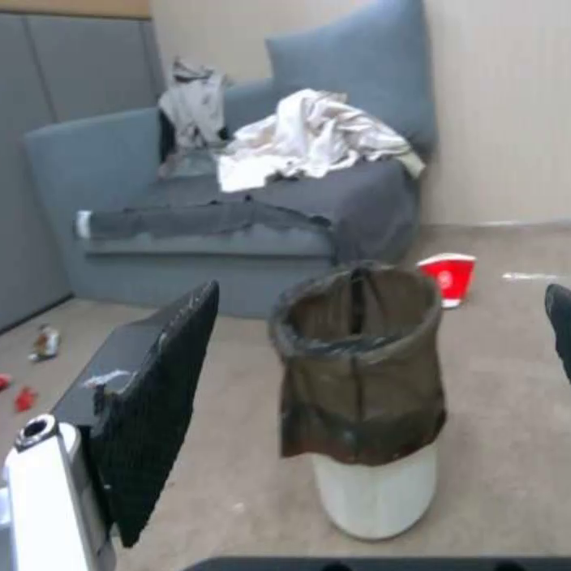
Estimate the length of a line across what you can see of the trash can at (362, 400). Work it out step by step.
Real size: about 22.6 cm
Edge pixels: (280, 404), (443, 397)
Apparent size = sqrt((443 - 280)^2 + (404 - 397)^2) = 163 px
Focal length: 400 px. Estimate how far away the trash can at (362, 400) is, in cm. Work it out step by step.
Distance = focal length * real size / apparent size = 400 * 22.6 / 163 = 55.5 cm
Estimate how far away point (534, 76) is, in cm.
136.7
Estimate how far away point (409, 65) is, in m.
1.413
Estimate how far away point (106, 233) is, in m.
1.490
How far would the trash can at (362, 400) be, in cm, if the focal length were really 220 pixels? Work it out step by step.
Distance = focal length * real size / apparent size = 220 * 22.6 / 163 = 30.5 cm
